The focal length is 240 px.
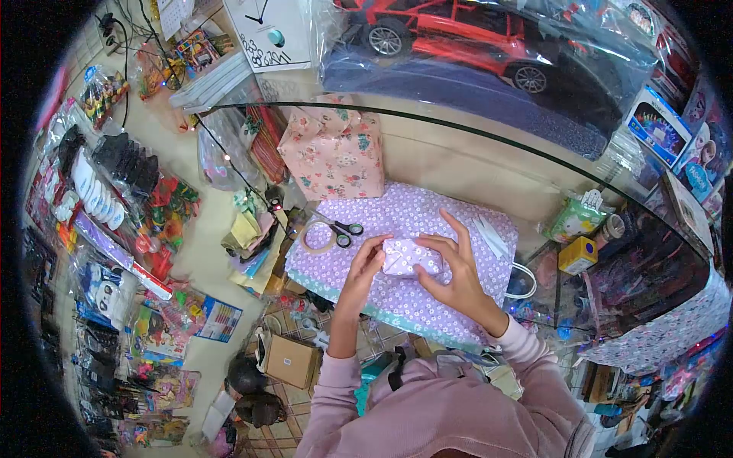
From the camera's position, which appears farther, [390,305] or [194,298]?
[194,298]

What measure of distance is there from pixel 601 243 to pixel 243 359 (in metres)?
1.732

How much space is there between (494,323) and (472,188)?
13.48 inches

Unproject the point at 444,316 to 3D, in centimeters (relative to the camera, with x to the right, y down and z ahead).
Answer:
(13.1, 18.6, 45.2)

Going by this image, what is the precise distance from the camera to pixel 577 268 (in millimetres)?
425

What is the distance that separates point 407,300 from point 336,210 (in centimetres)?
29.2

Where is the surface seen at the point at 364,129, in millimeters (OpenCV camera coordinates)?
(-34, -190, 428)

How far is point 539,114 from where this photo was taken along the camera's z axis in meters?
0.118

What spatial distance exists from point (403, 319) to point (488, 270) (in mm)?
219

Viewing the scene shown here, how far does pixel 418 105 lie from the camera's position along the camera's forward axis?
0.147 meters

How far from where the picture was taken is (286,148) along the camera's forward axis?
0.447m

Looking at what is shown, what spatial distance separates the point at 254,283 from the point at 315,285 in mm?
594

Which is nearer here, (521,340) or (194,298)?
(521,340)

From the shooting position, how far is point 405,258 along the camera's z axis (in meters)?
0.346

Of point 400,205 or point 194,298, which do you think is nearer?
point 400,205

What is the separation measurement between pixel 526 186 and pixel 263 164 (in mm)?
686

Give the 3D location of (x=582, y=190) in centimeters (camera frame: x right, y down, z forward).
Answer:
(42.0, -7.6, 35.4)

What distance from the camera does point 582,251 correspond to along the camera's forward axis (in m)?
0.380

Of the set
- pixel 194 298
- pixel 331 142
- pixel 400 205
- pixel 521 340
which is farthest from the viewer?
pixel 194 298

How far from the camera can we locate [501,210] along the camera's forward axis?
0.552 m

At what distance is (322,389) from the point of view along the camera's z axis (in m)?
0.355

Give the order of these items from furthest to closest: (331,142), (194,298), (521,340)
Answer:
(194,298), (331,142), (521,340)

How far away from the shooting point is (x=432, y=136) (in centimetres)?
47.7
